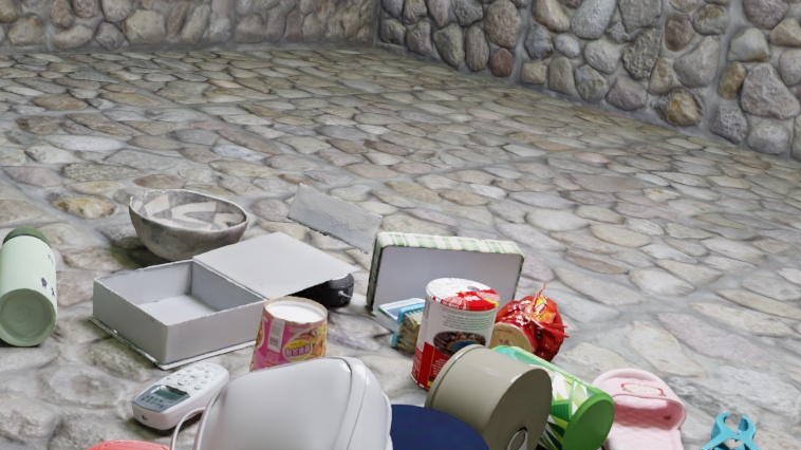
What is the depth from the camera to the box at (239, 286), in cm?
126.4
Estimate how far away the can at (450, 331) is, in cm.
115.8
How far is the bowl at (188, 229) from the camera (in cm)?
143.4
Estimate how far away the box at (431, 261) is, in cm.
134.0
